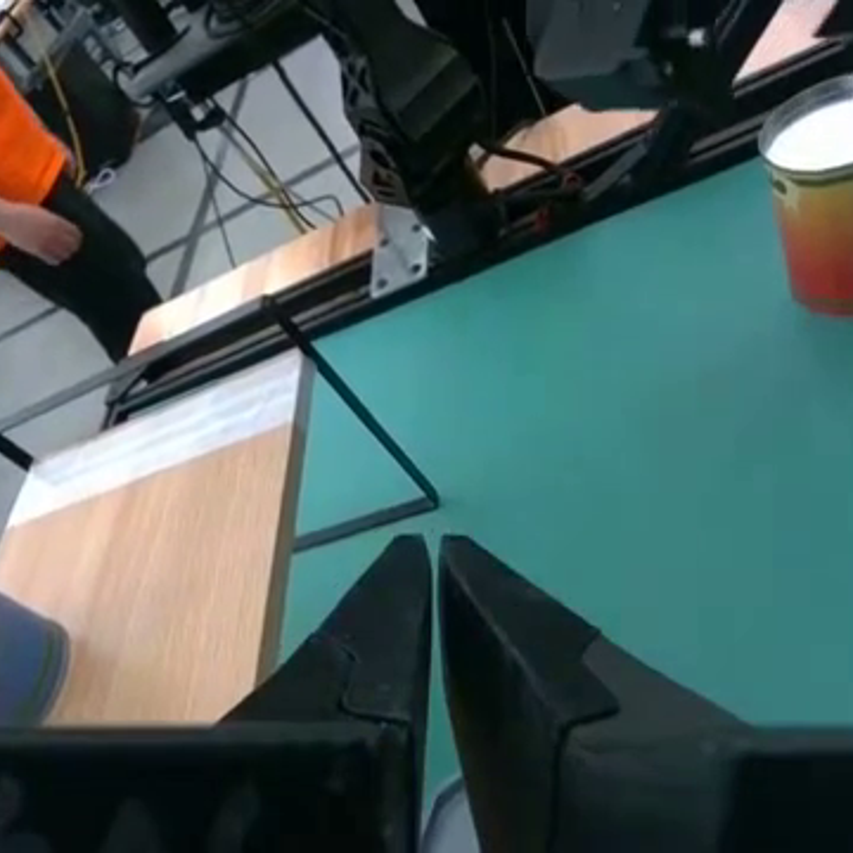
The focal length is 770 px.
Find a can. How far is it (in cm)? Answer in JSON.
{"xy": [847, 162], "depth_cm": 33.7}
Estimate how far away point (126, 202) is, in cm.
381.5
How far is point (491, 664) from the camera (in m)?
0.075
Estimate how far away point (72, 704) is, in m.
0.312
